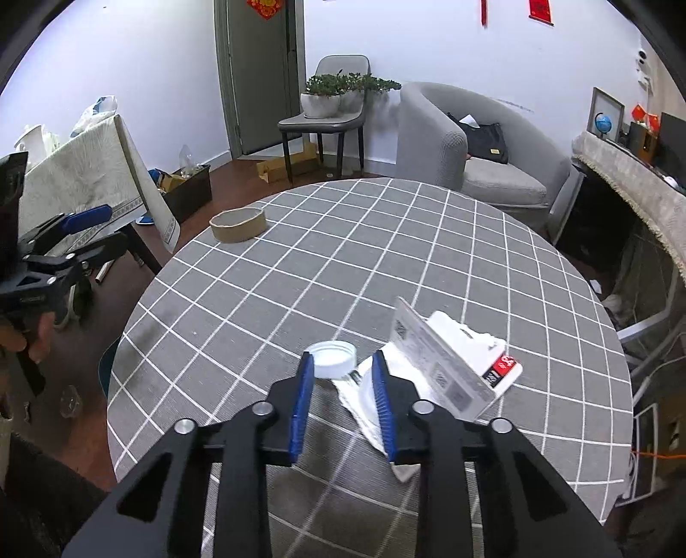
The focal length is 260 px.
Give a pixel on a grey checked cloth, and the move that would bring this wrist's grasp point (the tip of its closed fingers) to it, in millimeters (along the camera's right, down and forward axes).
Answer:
(300,266), offset (-39, -57, 101)

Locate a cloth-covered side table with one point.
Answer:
(86, 171)

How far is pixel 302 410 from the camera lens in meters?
0.083

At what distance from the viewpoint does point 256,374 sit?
0.519ft

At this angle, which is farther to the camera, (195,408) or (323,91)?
(323,91)

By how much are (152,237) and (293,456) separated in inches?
65.53

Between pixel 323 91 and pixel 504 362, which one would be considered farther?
pixel 323 91

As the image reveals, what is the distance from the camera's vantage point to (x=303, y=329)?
0.600 feet

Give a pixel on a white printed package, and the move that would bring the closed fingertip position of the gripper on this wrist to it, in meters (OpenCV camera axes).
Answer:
(449, 365), offset (0.053, 0.002, -0.007)

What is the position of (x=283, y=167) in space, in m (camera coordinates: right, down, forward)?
(-0.390, -0.804, 1.575)

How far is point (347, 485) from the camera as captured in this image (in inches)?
4.38

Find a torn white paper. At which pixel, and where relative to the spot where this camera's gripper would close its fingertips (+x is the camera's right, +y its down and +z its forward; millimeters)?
(365, 404), offset (11, 27, 7)

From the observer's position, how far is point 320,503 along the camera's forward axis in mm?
104

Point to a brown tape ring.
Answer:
(237, 223)

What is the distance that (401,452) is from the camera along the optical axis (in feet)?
0.205

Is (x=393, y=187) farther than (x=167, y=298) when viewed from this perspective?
Yes

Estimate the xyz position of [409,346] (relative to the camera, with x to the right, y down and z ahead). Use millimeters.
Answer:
(39, 33, 149)

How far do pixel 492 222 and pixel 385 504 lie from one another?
31.4 cm

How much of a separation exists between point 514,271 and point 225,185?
1897 millimetres

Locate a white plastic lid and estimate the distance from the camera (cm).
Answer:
(333, 359), 14.5 cm

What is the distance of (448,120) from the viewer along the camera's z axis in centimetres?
66.0

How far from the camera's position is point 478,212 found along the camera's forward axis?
29.9 centimetres

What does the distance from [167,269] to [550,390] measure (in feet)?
1.179
